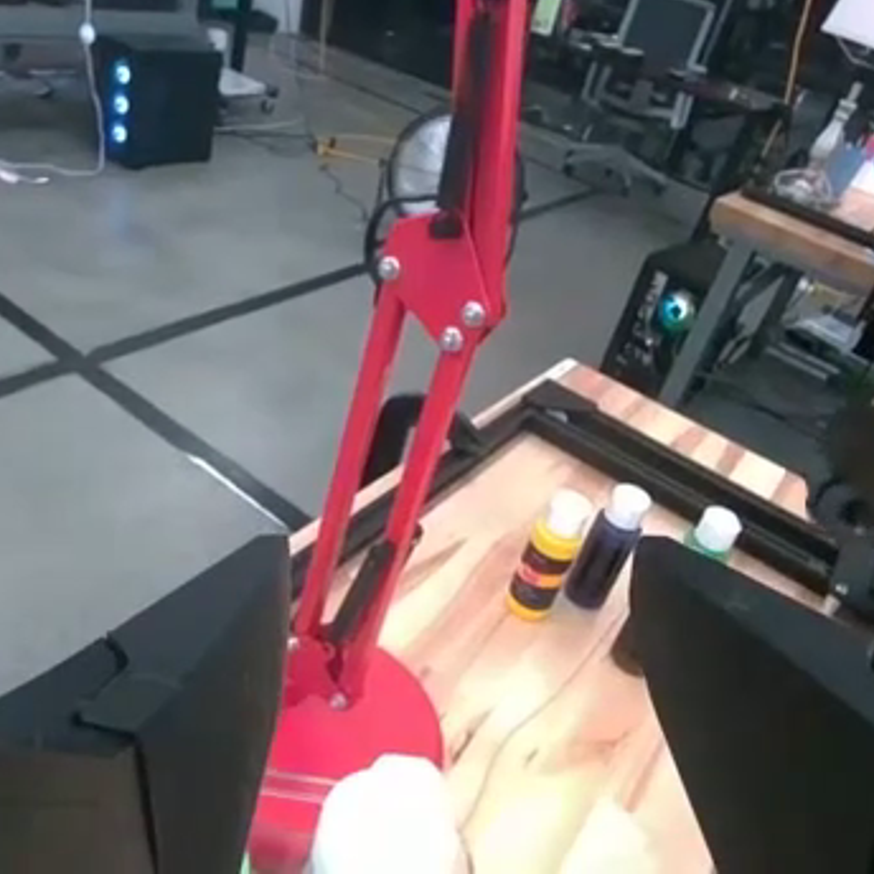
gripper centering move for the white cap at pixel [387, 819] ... 0.6 inches to the left / 6.3 inches down
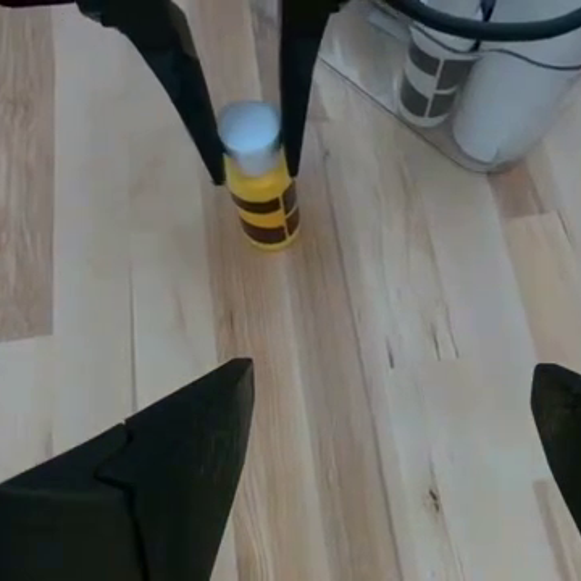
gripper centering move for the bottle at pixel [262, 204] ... 2.0 inches to the left / 0.3 inches up
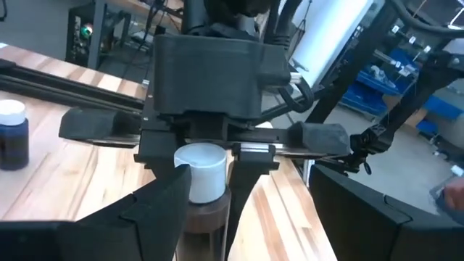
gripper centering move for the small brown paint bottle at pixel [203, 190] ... 1.0 inches to the left / 0.4 inches down
